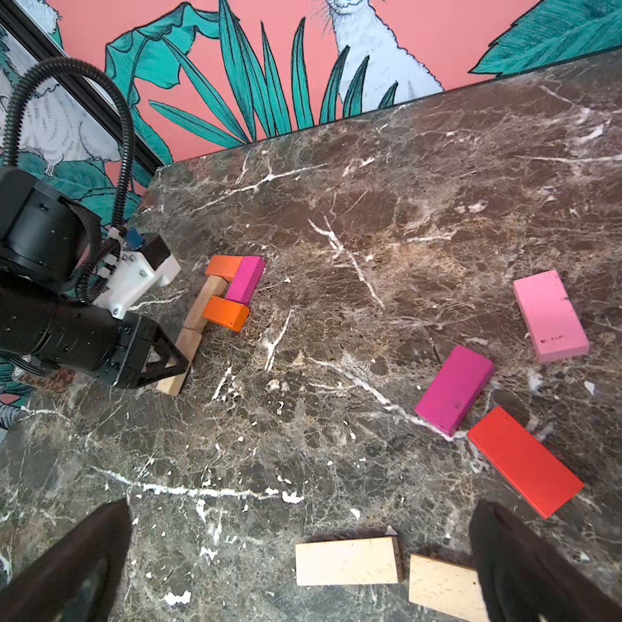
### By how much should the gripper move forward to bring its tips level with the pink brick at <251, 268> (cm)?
Roughly 35.4 centimetres

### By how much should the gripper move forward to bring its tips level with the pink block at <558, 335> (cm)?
Roughly 15.1 centimetres

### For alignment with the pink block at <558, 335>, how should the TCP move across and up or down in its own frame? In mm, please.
181 millimetres right, 30 millimetres down

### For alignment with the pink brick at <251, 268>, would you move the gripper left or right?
Left

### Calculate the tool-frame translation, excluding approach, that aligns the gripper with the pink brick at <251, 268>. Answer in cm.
6.0 centimetres left, 5.4 centimetres down

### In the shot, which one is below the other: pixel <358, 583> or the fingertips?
Pixel <358, 583>

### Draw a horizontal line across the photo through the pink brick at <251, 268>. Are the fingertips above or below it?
Below

